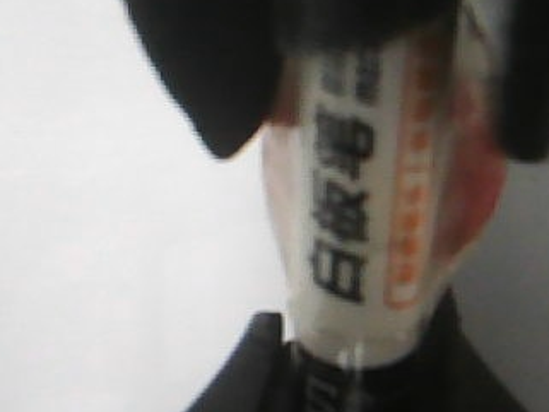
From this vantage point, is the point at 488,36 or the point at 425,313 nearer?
the point at 425,313

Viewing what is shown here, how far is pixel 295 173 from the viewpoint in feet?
0.275

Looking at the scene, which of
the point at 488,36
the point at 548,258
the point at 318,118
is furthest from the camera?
the point at 548,258

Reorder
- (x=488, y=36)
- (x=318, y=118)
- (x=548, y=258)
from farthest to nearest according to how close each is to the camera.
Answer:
(x=548, y=258)
(x=488, y=36)
(x=318, y=118)

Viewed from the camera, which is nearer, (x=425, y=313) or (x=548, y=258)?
(x=425, y=313)

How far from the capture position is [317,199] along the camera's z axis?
8.2 cm

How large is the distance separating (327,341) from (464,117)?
29 mm

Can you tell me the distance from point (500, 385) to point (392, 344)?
15 millimetres

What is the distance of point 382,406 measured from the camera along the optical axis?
0.094 meters

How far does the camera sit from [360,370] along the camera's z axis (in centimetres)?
9.1

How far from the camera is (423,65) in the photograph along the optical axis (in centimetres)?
7.2

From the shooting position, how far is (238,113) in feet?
0.280

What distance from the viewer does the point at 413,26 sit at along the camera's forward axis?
0.229 ft

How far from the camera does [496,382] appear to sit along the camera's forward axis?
0.095 meters

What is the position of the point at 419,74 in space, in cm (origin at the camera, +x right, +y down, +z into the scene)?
(1.3, -1.2, 7.3)

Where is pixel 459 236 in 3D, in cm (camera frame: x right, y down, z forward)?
(2.0, 0.3, 9.2)

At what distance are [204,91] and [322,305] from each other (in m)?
0.025

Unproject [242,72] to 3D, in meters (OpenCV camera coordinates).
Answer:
(-0.003, -0.013, 0.080)

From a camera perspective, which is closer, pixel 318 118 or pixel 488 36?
pixel 318 118

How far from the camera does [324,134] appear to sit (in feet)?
0.257

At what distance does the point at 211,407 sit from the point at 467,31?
48 millimetres
